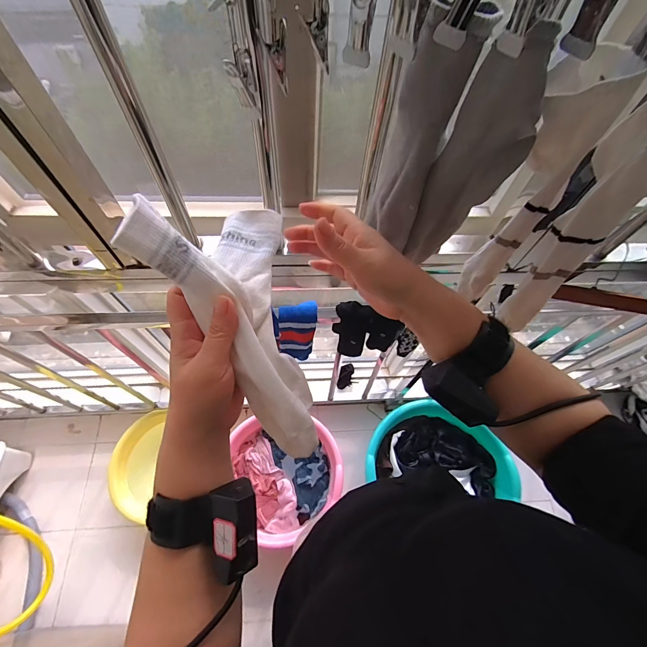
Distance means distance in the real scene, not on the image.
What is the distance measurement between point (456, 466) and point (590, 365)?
73.8 cm

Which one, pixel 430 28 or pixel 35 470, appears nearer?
pixel 430 28

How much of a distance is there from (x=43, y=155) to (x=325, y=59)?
0.305 metres

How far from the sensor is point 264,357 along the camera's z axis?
10.44 inches

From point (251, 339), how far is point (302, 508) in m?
1.142

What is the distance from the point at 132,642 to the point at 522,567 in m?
0.317

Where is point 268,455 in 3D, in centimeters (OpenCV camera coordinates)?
(-20.8, 49.7, 127.9)

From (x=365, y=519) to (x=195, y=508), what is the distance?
0.229 m

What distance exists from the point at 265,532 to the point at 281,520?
0.065 meters

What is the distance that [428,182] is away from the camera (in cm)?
33.2

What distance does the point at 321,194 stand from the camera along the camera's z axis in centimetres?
56.1

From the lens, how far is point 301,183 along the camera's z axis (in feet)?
1.710

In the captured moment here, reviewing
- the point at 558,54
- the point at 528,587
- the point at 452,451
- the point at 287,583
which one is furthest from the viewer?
the point at 452,451

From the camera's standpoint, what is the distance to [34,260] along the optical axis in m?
0.519

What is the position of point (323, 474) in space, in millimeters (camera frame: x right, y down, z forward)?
(1, 560, 1258)

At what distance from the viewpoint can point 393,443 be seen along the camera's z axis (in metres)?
1.296

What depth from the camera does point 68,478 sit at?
1322 millimetres

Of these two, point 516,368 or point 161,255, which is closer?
point 161,255

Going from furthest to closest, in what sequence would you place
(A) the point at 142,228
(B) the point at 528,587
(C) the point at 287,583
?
(C) the point at 287,583
(B) the point at 528,587
(A) the point at 142,228

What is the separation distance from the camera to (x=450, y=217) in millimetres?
345

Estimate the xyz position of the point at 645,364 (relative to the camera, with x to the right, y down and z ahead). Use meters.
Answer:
(1.269, 0.160, 1.340)

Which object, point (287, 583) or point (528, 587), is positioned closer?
point (528, 587)

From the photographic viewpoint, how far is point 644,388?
1.281 meters
